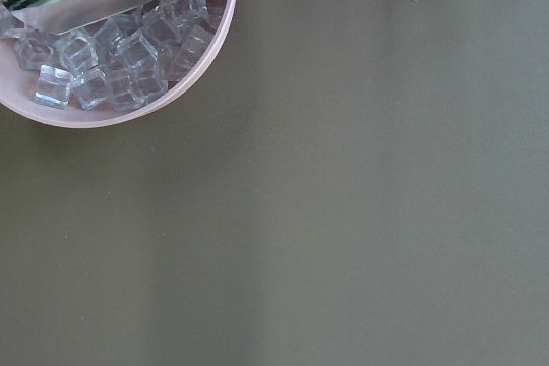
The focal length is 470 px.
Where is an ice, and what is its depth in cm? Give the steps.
Location: (52, 86)
Edges: (49, 105), (58, 68)
Apparent size = sqrt((58 - 49)**2 + (105 - 68)**2) = 38 px
Actual size ~ 2.7 cm
Distance = focal length * actual size / apparent size = 470 * 2.7 / 38 = 33.4 cm
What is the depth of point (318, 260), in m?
0.367
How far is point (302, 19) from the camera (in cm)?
37.0
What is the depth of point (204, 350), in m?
0.380
